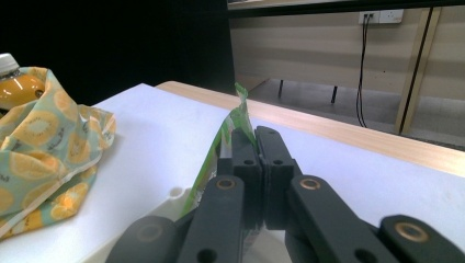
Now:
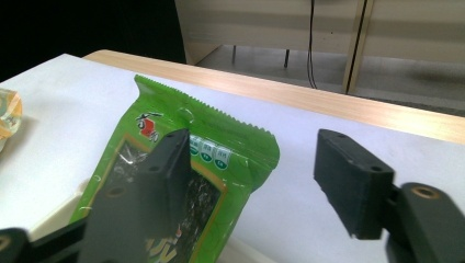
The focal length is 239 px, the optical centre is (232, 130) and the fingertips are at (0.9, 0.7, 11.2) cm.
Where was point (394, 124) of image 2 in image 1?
[452, 168]
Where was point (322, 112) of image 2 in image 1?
[375, 150]
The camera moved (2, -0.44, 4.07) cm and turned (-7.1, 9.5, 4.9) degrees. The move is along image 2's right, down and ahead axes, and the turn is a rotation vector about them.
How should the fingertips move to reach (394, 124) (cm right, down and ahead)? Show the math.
In image 1: (452, 168)
Lens distortion: small
Corrected for the turn = (452, 168) rotated by (7.1, -9.5, -4.9) degrees = (388, 120)
Disparity in x = 388 - 394 = -6 px, too small to triangulate
Estimated depth ≈ 24.9 cm
Right of the camera ≈ 17.1 cm
Down from the camera ≈ -0.7 cm
Offset = (right, down, depth) - fingertips = (17.1, -0.7, 24.9) - (0.9, 0.7, 11.2) = (16.2, -1.4, 13.7) cm
Between the fingers? no
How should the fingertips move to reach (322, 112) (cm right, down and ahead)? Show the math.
In image 1: (375, 150)
Lens distortion: small
Corrected for the turn = (375, 150) rotated by (7.1, -9.5, -4.9) degrees = (326, 110)
Disparity in x = 326 - 322 = 4 px, too small to triangulate
Estimated depth ≈ 27.9 cm
Right of the camera ≈ 10.7 cm
Down from the camera ≈ -2.2 cm
Offset = (right, down, depth) - fingertips = (10.7, -2.2, 27.9) - (0.9, 0.7, 11.2) = (9.8, -2.9, 16.7) cm
Between the fingers? no
